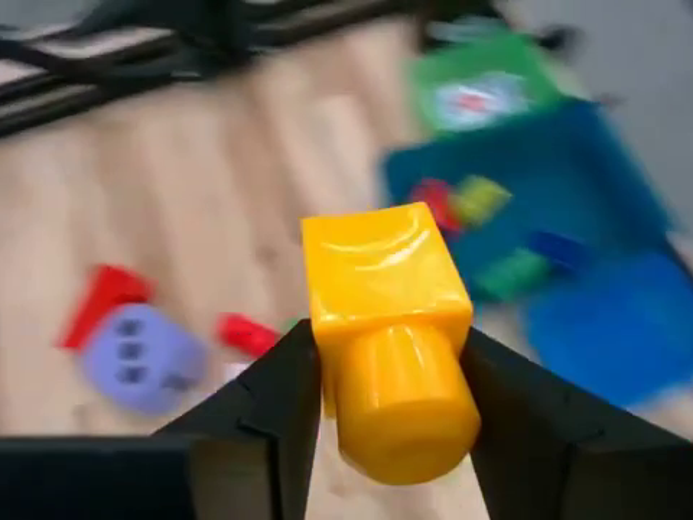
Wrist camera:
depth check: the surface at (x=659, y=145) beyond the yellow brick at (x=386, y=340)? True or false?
True.
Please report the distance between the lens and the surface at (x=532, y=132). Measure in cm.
Approx. 54.1cm.
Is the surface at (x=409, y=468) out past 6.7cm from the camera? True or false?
True.
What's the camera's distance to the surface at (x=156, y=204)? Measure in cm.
Approx. 55.6cm.
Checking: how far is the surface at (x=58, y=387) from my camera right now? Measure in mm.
Approx. 475mm.
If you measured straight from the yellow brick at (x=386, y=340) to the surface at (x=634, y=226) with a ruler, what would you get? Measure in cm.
Approx. 50.2cm.
